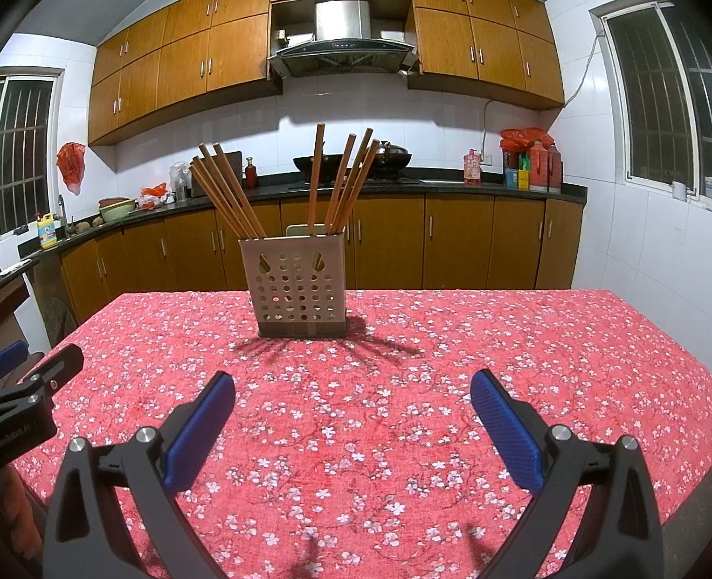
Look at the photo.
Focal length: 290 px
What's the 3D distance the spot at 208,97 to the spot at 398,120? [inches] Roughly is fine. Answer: 52 in.
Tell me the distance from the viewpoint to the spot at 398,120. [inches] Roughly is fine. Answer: 69 in.
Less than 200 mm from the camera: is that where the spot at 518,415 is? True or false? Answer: True.
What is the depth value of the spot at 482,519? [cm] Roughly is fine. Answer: 15 cm.
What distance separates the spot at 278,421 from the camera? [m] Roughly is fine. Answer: 0.25 m.
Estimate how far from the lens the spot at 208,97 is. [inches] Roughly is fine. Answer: 55 in.
